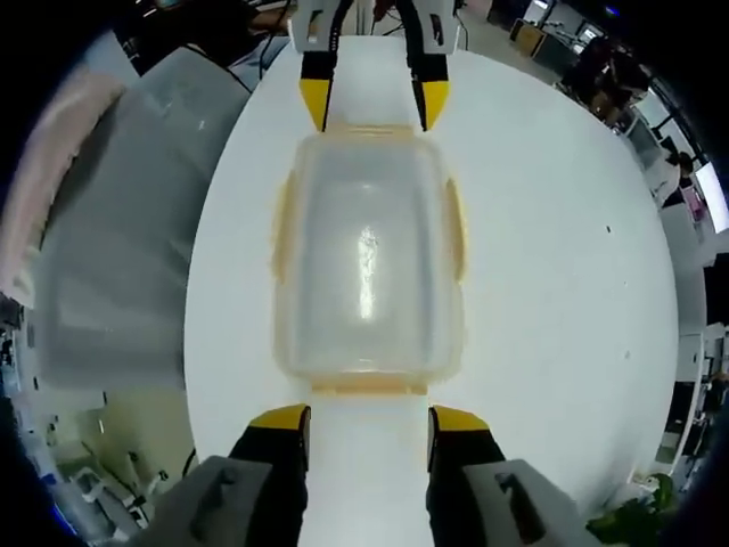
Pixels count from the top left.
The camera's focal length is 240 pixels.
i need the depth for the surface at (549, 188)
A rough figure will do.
0.23 metres
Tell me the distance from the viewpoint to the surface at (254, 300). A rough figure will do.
0.20 metres
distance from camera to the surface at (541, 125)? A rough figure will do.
0.27 metres
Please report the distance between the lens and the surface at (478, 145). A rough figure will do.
0.24 metres
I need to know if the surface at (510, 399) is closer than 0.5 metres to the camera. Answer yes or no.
yes
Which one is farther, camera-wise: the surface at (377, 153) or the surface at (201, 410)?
the surface at (377, 153)
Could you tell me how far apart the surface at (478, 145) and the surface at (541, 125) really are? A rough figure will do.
0.21 metres
